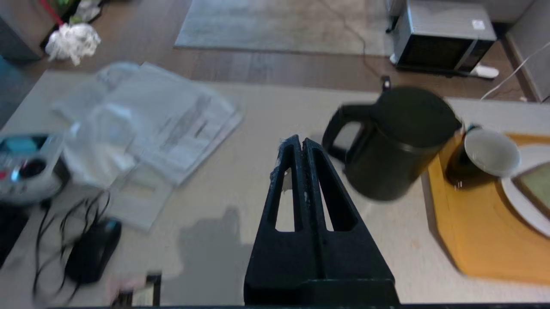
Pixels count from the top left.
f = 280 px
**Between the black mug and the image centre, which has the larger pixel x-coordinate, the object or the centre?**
the object

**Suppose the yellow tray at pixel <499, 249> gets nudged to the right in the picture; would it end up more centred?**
no

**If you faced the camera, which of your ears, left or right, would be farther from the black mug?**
right

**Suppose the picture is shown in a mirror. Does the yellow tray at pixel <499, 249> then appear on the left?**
yes

